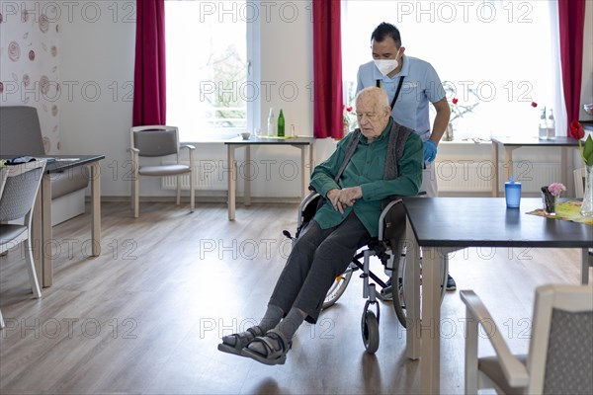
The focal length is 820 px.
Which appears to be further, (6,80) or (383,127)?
(6,80)

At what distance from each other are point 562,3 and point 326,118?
227 cm

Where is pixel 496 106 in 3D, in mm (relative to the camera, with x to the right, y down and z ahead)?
(1828, -835, 7461)

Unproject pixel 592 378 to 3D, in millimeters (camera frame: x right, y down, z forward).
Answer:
(603, 369, 1663)

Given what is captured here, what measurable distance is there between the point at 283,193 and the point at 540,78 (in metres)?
2.56

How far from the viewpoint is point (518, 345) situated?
137 inches

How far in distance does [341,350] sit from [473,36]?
475cm

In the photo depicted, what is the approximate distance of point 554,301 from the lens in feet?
5.20

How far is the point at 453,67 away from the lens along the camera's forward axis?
7477mm

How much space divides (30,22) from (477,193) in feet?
13.8

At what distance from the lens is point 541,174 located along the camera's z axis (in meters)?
7.37

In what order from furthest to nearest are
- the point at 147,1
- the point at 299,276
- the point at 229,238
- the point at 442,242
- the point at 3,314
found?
the point at 147,1, the point at 229,238, the point at 3,314, the point at 299,276, the point at 442,242

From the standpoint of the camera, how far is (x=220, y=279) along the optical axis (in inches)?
185

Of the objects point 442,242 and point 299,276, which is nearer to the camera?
point 442,242

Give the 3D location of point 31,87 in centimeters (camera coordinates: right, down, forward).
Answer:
(-229, -95, 704)

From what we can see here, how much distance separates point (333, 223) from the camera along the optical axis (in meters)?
3.52

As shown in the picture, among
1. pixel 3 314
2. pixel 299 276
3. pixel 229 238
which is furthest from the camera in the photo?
pixel 229 238

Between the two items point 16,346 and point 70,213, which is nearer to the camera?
point 16,346

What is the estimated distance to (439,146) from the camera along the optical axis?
7410mm

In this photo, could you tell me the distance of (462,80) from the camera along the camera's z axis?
7.47m

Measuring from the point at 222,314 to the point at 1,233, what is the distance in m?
1.15

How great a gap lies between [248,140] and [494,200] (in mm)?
3708

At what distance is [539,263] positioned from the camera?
5.09 meters
